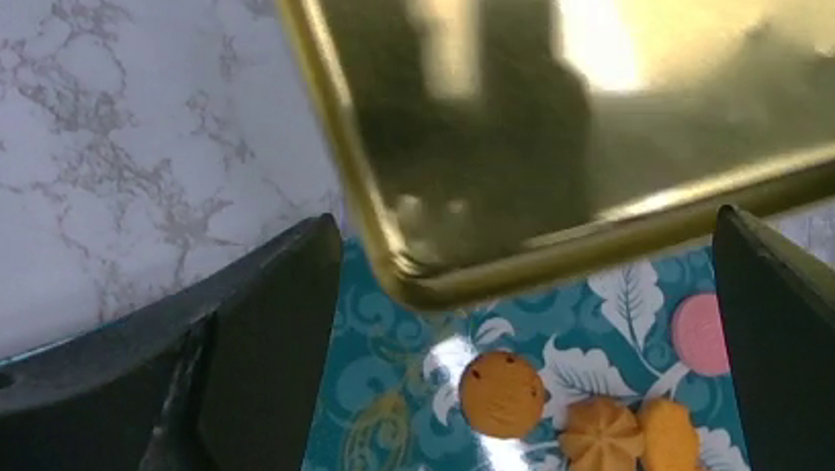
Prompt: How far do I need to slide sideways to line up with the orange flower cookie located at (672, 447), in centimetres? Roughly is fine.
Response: right: 7

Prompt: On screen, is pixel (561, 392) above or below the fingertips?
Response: below

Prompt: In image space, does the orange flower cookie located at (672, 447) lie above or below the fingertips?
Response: below

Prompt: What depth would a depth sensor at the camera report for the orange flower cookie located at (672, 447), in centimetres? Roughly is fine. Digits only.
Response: 41

